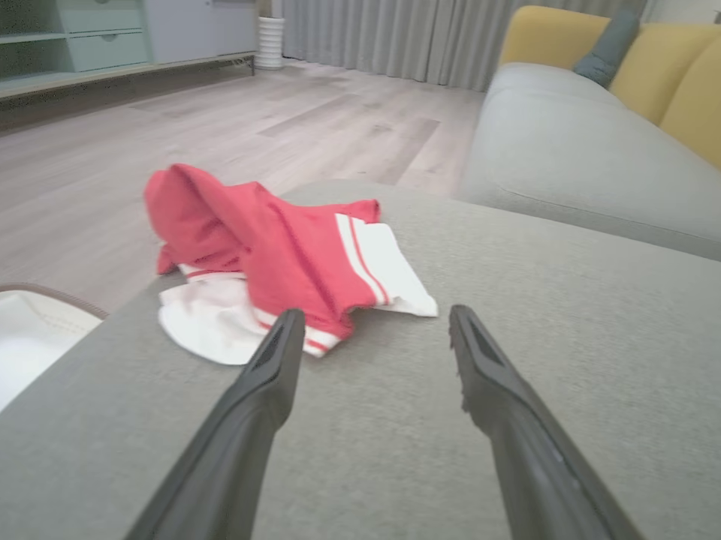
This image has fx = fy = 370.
A straight line from the garment near [269, 247] to the point at [682, 204] would be 26.2 in long.
A straight line from the point at [313, 223] to the point at [396, 76] would be 147.5 in long.
A straight line from the point at [408, 430] to the point at [383, 242] would be 6.8 in long.
